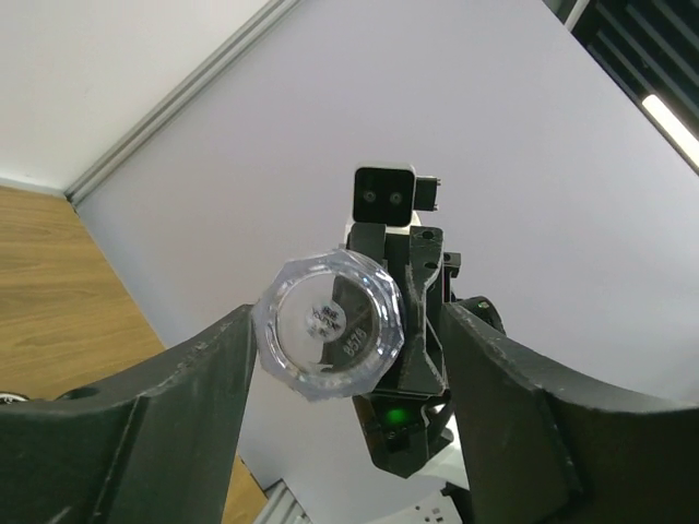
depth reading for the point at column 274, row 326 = 6 in.
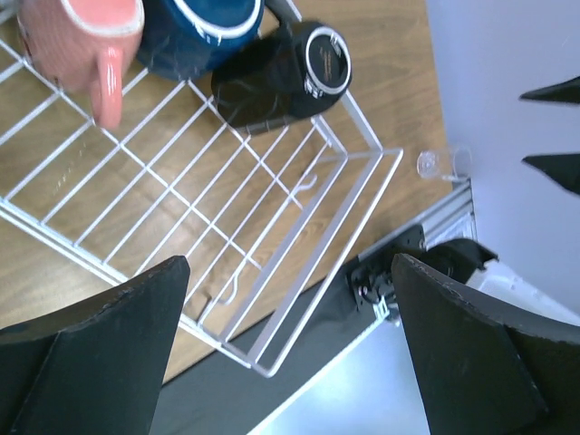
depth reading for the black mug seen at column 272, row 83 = 11 in.
